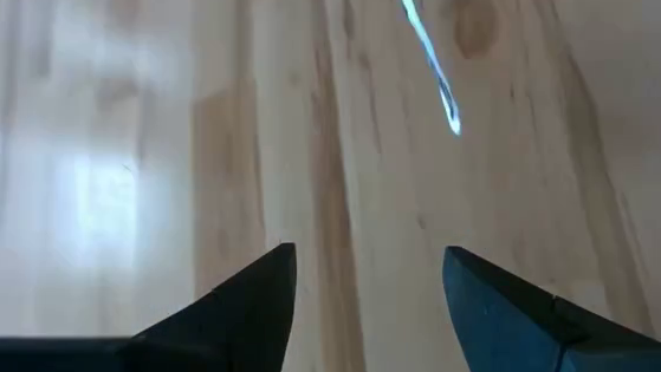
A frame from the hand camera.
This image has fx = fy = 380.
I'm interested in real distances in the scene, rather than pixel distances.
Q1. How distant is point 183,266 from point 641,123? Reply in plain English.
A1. 0.207 metres

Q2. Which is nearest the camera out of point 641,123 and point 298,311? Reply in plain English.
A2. Looks like point 641,123.

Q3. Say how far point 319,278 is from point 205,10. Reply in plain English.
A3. Approximately 0.177 metres.

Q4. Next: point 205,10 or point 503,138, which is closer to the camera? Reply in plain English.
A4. It's point 503,138.

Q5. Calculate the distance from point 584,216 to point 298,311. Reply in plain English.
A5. It's about 0.118 metres.

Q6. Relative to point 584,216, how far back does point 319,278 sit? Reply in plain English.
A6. It's 0.038 metres farther away.

